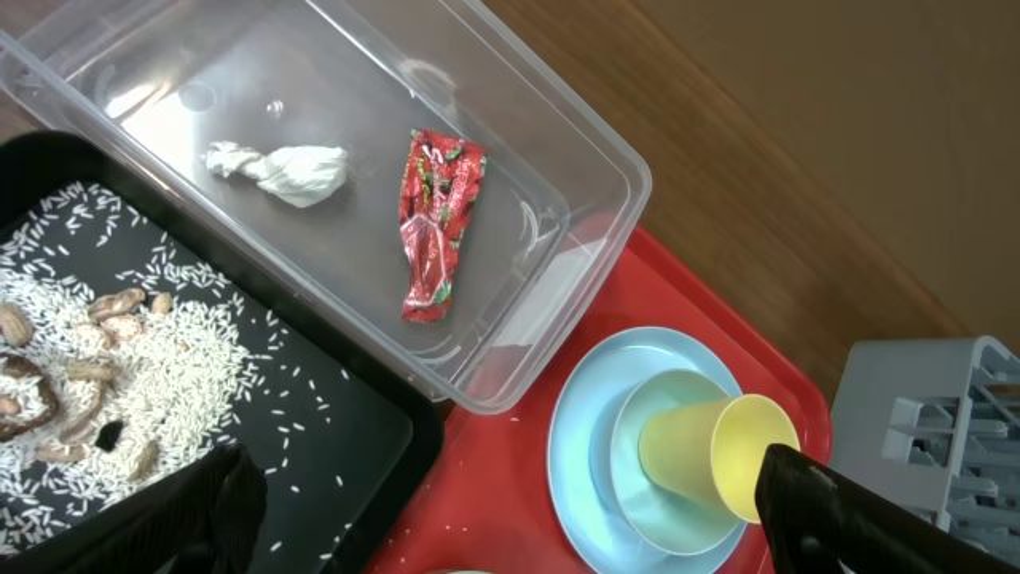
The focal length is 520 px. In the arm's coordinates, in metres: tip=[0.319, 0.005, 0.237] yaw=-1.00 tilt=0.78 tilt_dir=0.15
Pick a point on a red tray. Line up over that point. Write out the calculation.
Red tray: at (480, 525)
Where the gripper would land: (359, 431)
Gap right in the image ≈ 0.081 m
Gap up in the image ≈ -0.059 m
Image right, in the arm's axes = (cos(yaw), sin(yaw)) = (cos(-1.00), sin(-1.00)) = (0.540, -0.841)
Image up, in the arm's axes = (-sin(yaw), cos(yaw)) = (0.841, 0.540)
Move = gap right × image right + gap up × image up = 0.081 × (0.540, -0.841) + (-0.059) × (0.841, 0.540) = (-0.006, -0.100) m
Goal = tip + move = (0.319, 0.005) + (-0.006, -0.100) = (0.313, -0.095) m
Distance to move = √((-0.006)² + (-0.100)²) = 0.100 m
Already lined up (within 0.02 m)? 0.100 ≥ 0.02, so no
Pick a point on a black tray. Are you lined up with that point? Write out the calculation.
Black tray: at (376, 445)
Where the gripper would land: (359, 431)
Gap right in the image ≈ 0.011 m
Gap up in the image ≈ -0.008 m
Image right, in the arm's axes = (cos(yaw), sin(yaw)) = (cos(-1.00), sin(-1.00)) = (0.540, -0.841)
Image up, in the arm's axes = (-sin(yaw), cos(yaw)) = (0.841, 0.540)
Move = gap right × image right + gap up × image up = 0.011 × (0.540, -0.841) + (-0.008) × (0.841, 0.540) = (-0.001, -0.014) m
Goal = tip + move = (0.319, 0.005) + (-0.001, -0.014) = (0.318, -0.009) m
Distance to move = √((-0.001)² + (-0.014)²) = 0.014 m
Lined up (within 0.02 m)? 0.014 < 0.02, so yes
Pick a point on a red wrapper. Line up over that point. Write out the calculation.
Red wrapper: at (443, 172)
Where the gripper would land: (359, 431)
Gap right in the image ≈ 0.042 m
Gap up in the image ≈ 0.173 m
Image right, in the arm's axes = (cos(yaw), sin(yaw)) = (cos(-1.00), sin(-1.00)) = (0.540, -0.841)
Image up, in the arm's axes = (-sin(yaw), cos(yaw)) = (0.841, 0.540)
Move = gap right × image right + gap up × image up = 0.042 × (0.540, -0.841) + 0.173 × (0.841, 0.540) = (0.168, 0.058) m
Goal = tip + move = (0.319, 0.005) + (0.168, 0.058) = (0.487, 0.063) m
Distance to move = √(0.168² + 0.058²) = 0.178 m
Already lined up (within 0.02 m)? 0.178 ≥ 0.02, so no
